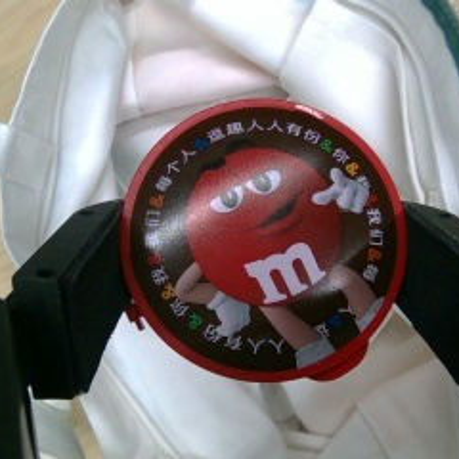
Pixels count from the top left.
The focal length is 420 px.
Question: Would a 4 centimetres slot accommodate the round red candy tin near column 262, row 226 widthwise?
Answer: No.

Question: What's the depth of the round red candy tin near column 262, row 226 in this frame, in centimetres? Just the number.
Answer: 9.1

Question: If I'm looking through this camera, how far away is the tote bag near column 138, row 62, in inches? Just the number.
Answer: 10.1

